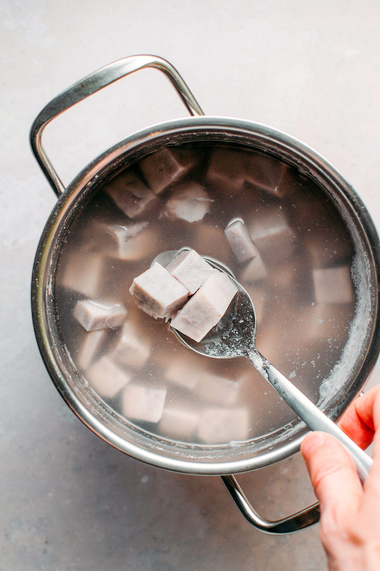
**Looking at the pale purple taro piece at (205, 306), how wide is it? No need to be exact.**
about 0.02 metres

**How wide is the spoon handle at (310, 412) from the gripper's point of view? No need to be exact.**
about 0.01 metres

**How long is the pale purple taro piece at (205, 306), measured along its longest visible side? No need to be exact.**
about 0.04 metres

**what length is the pot handle at (93, 88)
No need to be exact.**
about 0.08 metres

